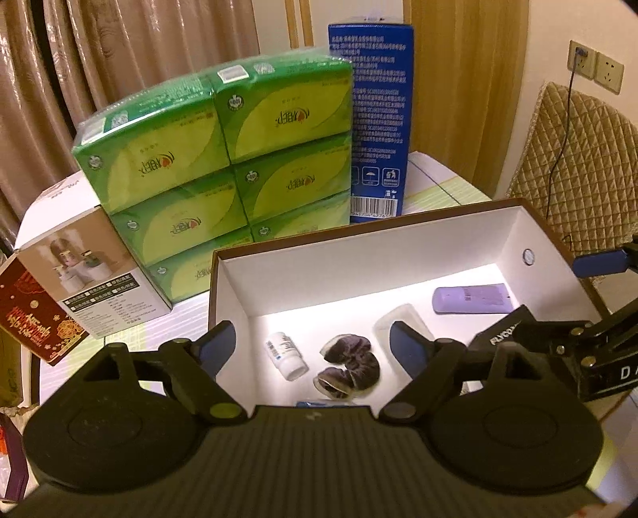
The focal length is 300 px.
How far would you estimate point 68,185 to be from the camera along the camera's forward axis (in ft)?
0.813

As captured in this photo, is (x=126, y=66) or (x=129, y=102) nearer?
(x=129, y=102)

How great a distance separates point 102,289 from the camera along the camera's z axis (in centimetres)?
27.5

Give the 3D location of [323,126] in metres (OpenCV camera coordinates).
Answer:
(0.010, -0.127, 0.277)

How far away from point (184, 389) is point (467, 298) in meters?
0.309

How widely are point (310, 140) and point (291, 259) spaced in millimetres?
120

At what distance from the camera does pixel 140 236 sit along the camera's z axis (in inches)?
10.42

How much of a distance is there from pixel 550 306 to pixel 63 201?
0.538 m

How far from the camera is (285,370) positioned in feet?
0.889

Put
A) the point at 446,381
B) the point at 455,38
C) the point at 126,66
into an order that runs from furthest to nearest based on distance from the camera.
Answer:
1. the point at 126,66
2. the point at 455,38
3. the point at 446,381

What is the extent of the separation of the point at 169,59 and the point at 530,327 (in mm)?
1201

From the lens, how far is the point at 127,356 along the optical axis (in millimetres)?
79

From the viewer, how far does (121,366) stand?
0.236 feet

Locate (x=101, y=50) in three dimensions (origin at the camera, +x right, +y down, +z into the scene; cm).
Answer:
(-77.1, -74.3, 67.0)

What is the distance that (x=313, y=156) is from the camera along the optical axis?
0.980 feet

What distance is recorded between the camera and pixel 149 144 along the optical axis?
0.209 metres

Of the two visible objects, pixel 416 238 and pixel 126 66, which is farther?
pixel 126 66

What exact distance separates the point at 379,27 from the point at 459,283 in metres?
0.308

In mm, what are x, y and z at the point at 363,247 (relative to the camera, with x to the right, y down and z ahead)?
(47, -7, 281)

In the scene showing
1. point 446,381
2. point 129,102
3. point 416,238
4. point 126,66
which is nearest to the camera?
point 446,381

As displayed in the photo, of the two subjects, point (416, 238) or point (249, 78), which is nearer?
point (249, 78)

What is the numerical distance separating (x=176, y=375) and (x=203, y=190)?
0.740 ft

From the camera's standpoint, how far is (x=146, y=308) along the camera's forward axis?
1.064 feet
